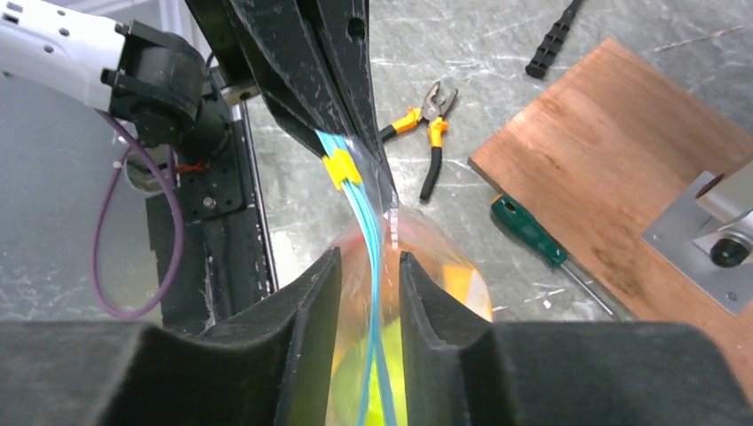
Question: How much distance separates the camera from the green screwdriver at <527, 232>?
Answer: It's roughly 372 millimetres from the lens.

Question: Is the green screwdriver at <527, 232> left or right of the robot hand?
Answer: Right, I think.

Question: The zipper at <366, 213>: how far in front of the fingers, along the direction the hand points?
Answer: 23 millimetres forward.

